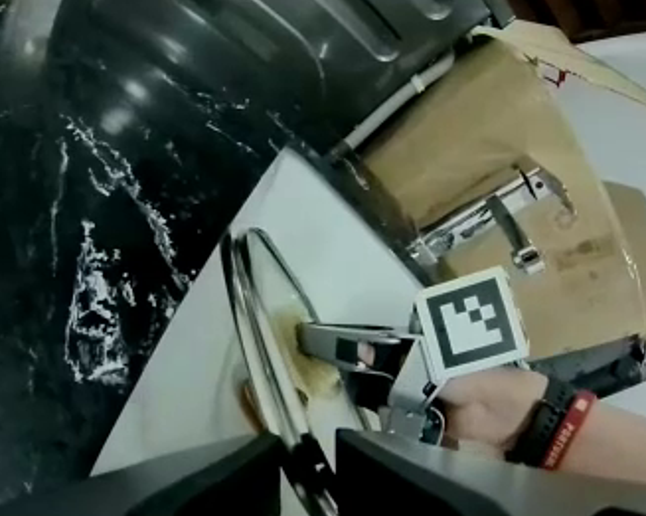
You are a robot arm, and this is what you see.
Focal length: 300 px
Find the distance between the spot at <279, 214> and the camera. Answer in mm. 315 mm
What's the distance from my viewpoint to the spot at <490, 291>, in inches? 7.4 in
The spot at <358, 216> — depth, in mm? 319 mm
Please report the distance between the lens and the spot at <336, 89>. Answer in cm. 43.9 cm
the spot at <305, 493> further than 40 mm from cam Yes
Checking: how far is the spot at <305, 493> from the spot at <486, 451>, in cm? 17.6 cm
